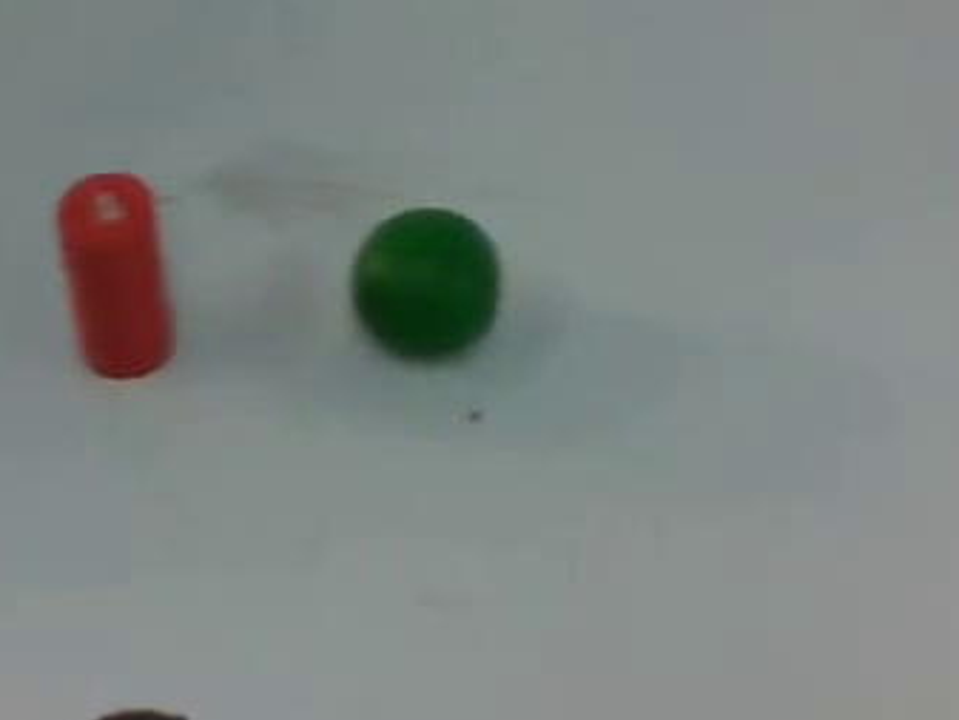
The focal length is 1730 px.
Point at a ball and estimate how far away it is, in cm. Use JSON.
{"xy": [425, 286], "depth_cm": 49.7}
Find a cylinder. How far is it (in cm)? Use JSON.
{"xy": [115, 280], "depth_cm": 48.7}
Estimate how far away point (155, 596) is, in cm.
46.8
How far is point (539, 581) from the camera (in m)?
0.466
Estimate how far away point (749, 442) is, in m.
0.494
